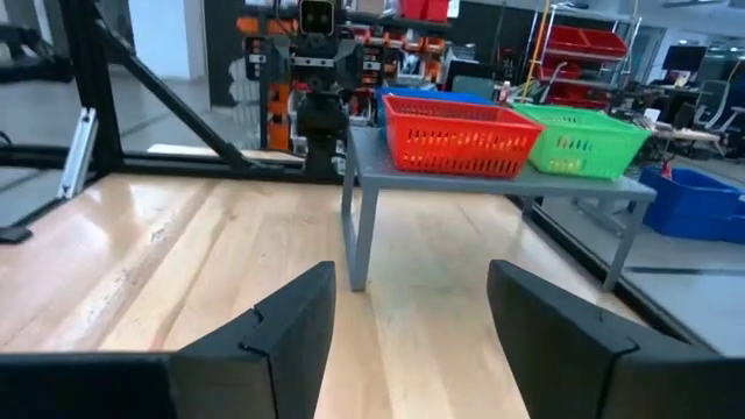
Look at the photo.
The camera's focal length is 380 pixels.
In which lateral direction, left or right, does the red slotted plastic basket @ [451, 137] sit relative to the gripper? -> right
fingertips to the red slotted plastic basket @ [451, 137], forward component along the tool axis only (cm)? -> around 27.6 cm
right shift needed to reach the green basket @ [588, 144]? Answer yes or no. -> yes
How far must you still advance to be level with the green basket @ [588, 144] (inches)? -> around 11.8 in
